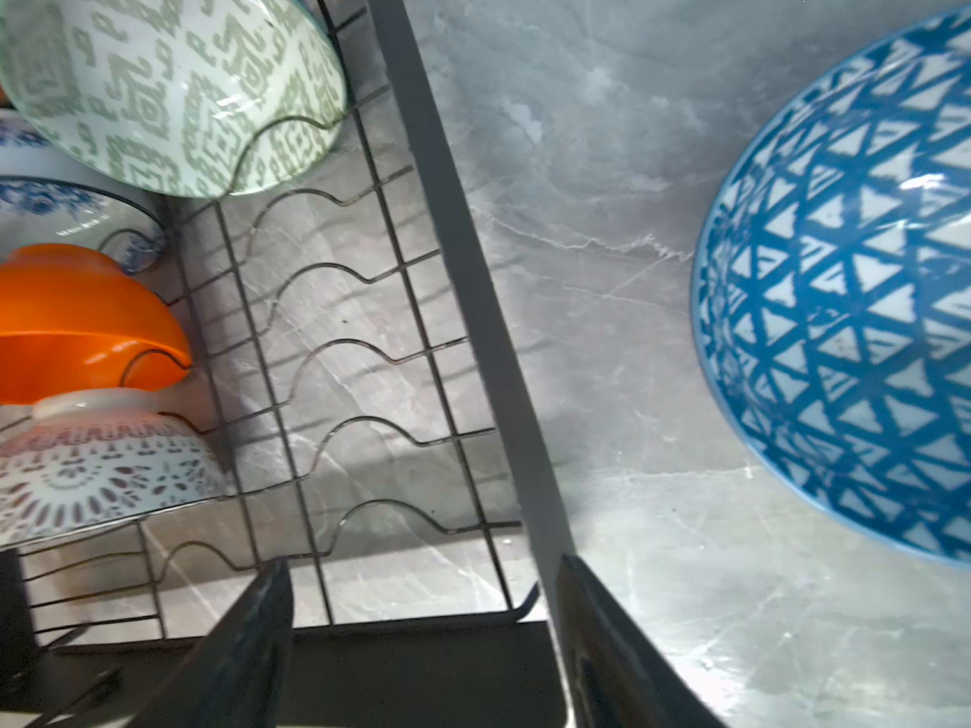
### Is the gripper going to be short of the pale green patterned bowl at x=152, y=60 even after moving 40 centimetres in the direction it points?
No.

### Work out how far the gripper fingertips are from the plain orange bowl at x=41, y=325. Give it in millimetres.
Roughly 194 millimetres.

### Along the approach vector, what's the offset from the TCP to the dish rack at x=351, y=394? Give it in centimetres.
It's 12.5 centimetres.

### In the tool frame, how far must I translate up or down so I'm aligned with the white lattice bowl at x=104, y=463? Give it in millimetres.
The gripper's vertical error to the white lattice bowl at x=104, y=463, expressed in its own frame, is 41 millimetres down.

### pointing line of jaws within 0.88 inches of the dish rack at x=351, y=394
No.

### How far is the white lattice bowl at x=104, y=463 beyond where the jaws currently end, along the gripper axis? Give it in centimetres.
About 8.0 centimetres.

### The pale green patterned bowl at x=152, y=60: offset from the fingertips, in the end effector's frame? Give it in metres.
Shift 0.116 metres left, 0.103 metres up and 0.158 metres forward.

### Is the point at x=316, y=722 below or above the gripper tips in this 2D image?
The point at x=316, y=722 appears below the gripper tips in the 2D image.

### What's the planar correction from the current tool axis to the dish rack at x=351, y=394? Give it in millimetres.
The in-plane displacement from the gripper axis to the dish rack at x=351, y=394 amounts to 35 millimetres left and 39 millimetres down.

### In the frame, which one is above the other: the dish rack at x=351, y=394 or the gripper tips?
The dish rack at x=351, y=394 appears above the gripper tips in the frame.

